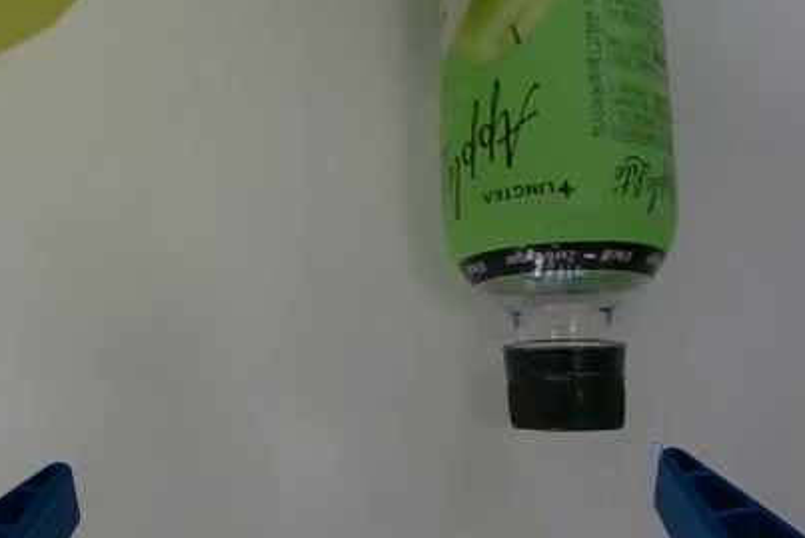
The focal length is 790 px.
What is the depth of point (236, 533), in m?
0.242
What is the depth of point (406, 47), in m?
0.264
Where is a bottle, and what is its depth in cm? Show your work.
Location: (556, 125)
Edges: (442, 59), (664, 53)
Apparent size = sqrt((664 - 442)^2 + (59 - 53)^2) = 222 px
Real size ≈ 5.8 cm
Depth = focal length * real size / apparent size = 790 * 5.8 / 222 = 20.6 cm
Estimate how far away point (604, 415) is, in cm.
19.7
